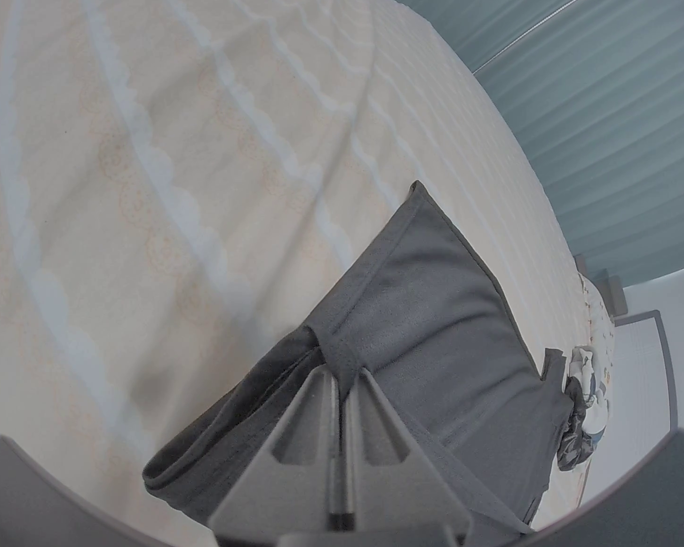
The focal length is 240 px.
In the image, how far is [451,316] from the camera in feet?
0.661

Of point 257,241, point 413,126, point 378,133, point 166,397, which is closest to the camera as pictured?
point 166,397

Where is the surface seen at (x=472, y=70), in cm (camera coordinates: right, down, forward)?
(74.1, -110.2, 97.6)

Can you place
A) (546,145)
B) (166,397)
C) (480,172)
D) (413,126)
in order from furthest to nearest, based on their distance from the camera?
(546,145)
(480,172)
(413,126)
(166,397)

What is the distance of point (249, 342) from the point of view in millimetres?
113

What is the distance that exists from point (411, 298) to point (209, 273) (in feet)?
0.446

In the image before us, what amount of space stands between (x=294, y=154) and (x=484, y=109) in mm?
777

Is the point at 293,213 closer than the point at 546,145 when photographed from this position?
Yes

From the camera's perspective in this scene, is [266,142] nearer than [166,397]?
No

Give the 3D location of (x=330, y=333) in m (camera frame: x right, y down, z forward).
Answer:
(-0.006, 0.033, 0.134)

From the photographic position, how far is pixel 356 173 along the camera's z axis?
0.179 meters

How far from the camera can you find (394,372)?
155 mm

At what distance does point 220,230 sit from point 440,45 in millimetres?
998

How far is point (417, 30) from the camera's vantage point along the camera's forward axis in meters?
0.499

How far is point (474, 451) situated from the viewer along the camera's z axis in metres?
0.187

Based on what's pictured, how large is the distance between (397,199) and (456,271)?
8.8 cm

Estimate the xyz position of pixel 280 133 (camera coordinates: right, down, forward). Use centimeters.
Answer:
(-4.3, -9.6, 14.9)

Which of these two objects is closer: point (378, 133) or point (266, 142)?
point (266, 142)

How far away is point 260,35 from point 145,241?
21.1cm

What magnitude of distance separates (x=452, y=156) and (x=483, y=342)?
0.245m

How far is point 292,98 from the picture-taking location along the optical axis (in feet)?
0.530

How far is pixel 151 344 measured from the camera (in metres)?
0.088

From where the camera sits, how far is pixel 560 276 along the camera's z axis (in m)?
0.616
